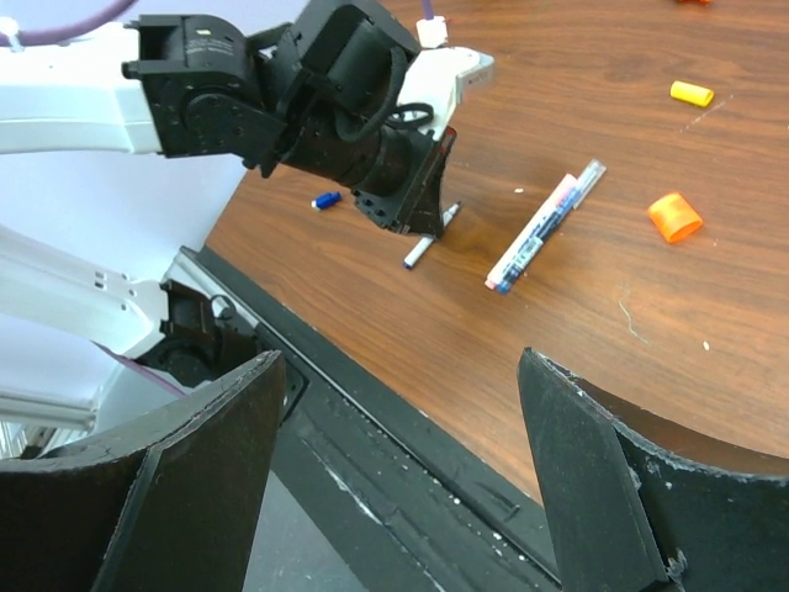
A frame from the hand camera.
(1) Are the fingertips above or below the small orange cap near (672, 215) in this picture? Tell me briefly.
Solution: In the picture, the fingertips are below the small orange cap near (672, 215).
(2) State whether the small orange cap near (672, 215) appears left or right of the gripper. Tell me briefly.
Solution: Easy: right.
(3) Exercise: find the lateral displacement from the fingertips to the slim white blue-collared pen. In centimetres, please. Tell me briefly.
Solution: Should be 1.4 cm to the right.
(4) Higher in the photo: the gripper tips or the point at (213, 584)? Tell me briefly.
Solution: In the photo, the gripper tips appear higher than the point at (213, 584).
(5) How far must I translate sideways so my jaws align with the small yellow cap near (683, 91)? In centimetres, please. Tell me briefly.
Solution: It's 23.2 cm to the right.
